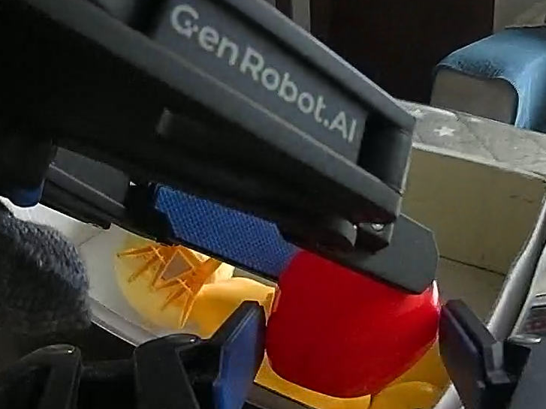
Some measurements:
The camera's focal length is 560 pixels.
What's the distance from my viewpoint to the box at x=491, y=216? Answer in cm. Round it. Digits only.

31

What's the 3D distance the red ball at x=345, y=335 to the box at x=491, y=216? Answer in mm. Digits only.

195

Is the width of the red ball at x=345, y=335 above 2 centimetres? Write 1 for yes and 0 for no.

1

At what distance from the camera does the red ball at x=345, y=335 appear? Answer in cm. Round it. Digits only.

13

